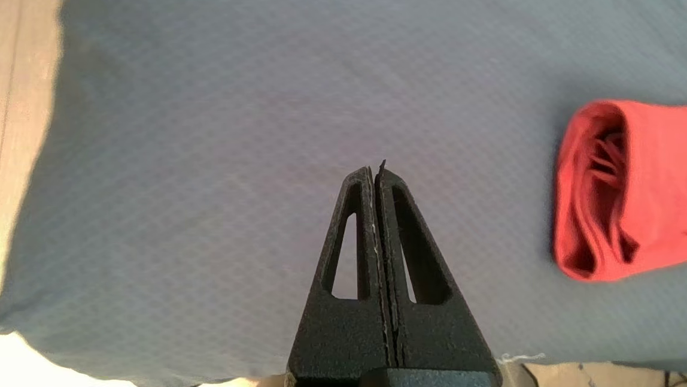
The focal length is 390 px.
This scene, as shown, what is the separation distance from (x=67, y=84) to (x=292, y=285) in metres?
0.172

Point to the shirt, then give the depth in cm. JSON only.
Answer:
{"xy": [631, 190], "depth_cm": 25.0}

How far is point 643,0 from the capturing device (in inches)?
12.96

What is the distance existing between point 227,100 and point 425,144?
0.411ft

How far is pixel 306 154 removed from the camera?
0.754 ft

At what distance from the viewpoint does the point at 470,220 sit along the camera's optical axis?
262mm

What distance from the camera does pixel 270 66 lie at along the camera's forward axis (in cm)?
22.7

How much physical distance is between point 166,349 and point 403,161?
182 millimetres

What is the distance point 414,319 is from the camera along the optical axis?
0.079m

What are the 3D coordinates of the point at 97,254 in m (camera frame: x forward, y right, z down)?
(0.205, -0.131, 0.032)

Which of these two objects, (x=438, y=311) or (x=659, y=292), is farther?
(x=659, y=292)

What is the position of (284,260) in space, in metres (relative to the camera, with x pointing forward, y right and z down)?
(0.226, -0.034, 0.039)

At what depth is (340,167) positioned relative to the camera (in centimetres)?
23.6

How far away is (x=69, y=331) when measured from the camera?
21.3 cm

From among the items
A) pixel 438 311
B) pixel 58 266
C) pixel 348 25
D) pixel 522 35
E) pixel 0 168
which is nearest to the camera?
pixel 438 311

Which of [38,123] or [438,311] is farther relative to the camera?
[38,123]

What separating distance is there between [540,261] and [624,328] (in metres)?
0.110

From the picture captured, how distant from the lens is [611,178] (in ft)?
0.868
